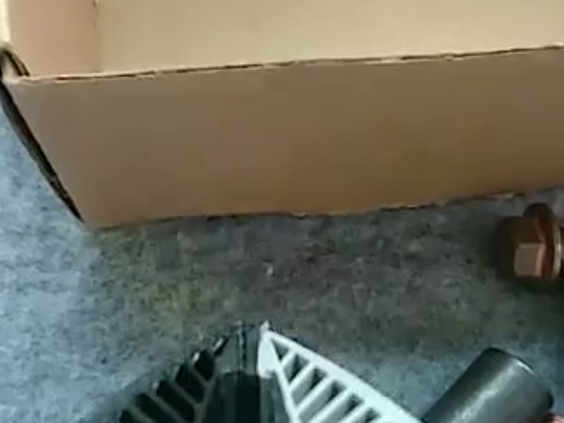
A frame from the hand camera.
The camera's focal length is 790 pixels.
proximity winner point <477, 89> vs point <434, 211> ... point <477, 89>
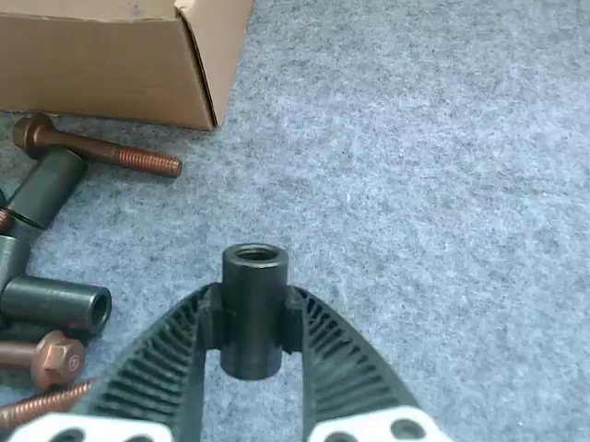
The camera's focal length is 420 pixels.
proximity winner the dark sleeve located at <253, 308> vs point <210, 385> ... the dark sleeve located at <253, 308>
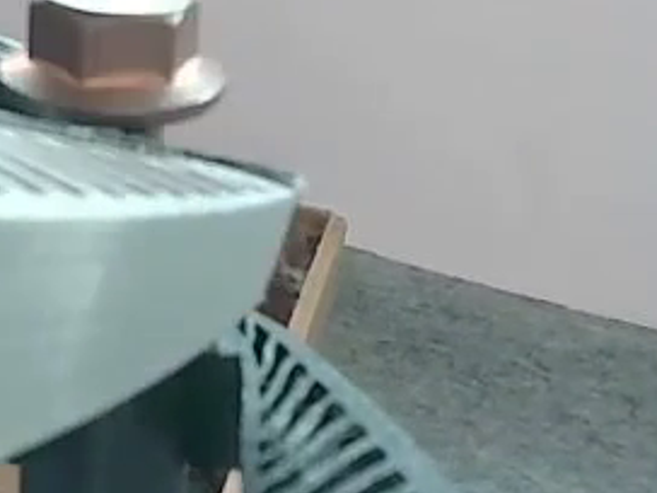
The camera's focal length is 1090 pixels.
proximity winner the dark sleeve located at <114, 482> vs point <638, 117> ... the dark sleeve located at <114, 482>
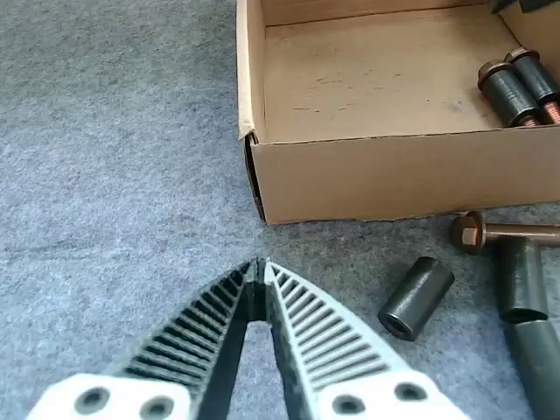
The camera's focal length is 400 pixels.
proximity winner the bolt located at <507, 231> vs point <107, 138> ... the bolt located at <507, 231>
